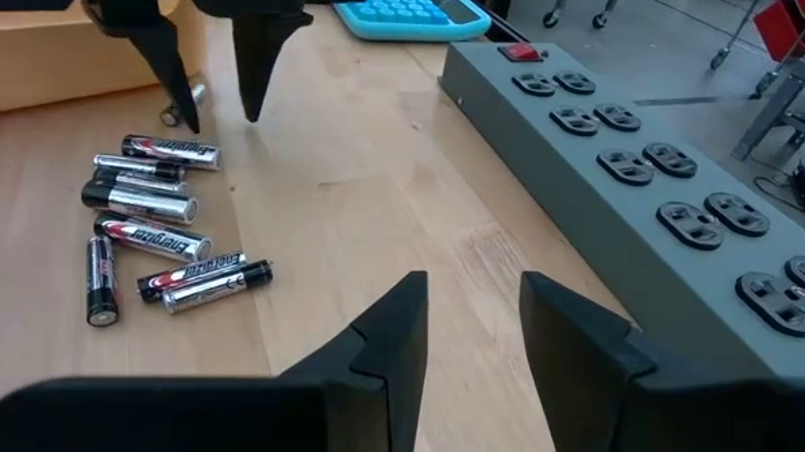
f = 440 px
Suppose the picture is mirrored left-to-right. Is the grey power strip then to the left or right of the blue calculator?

left

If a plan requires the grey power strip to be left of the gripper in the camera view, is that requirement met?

no

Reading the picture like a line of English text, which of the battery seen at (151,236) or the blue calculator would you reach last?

the blue calculator

